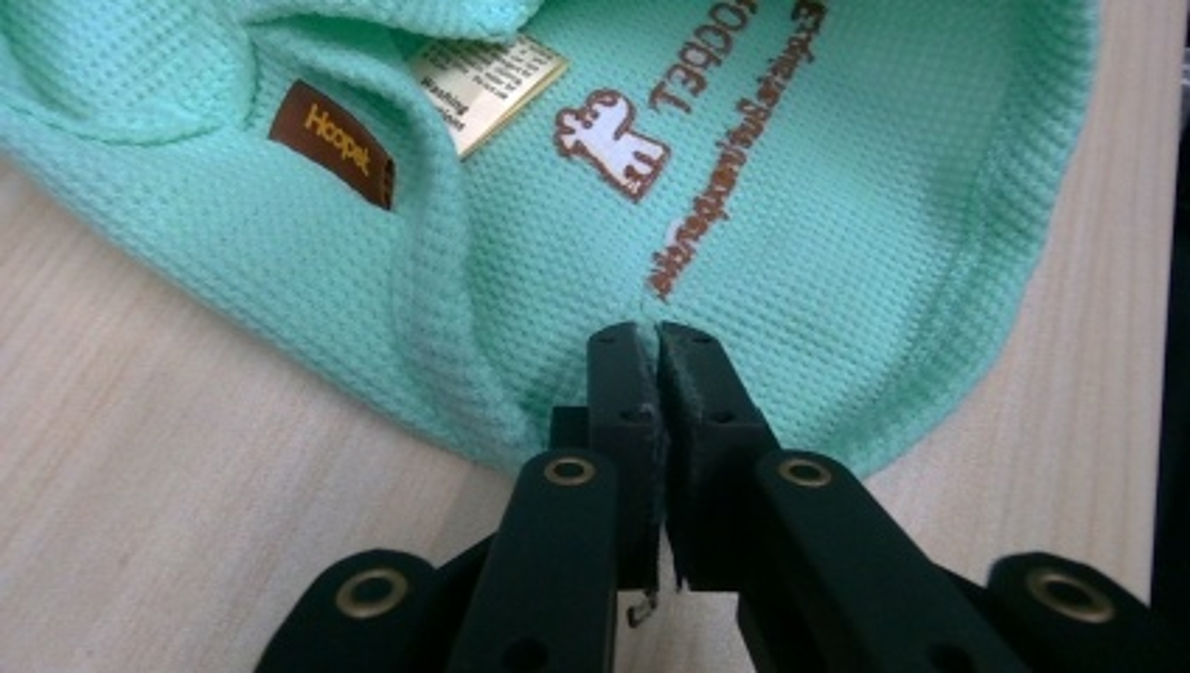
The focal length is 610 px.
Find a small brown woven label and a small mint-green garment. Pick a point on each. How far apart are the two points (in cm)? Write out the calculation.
Small brown woven label: at (324, 133), depth ≈ 10.2 cm
Small mint-green garment: at (776, 178), depth ≈ 12.0 cm
Gap in the image plane ≈ 8.1 cm
Depth gap = 12.0 - 10.2 = 1.8 cm
Total distance = √(gap in the image plane² + depth gap²) = √(8.1² + 1.8²) = 8.3 cm
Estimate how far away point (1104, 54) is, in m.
0.155
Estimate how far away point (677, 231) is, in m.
0.111
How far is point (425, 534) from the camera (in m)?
0.106
